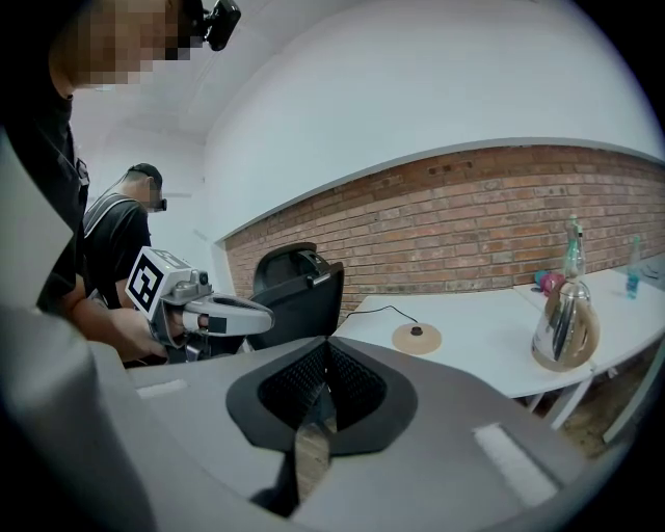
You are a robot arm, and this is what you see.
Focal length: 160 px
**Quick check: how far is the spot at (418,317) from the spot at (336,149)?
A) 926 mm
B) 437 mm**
A) 926 mm

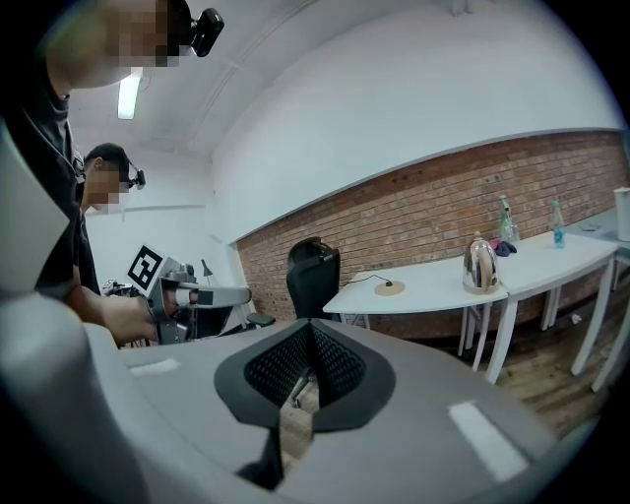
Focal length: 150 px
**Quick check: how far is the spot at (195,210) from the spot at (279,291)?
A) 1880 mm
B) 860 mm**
A) 1880 mm

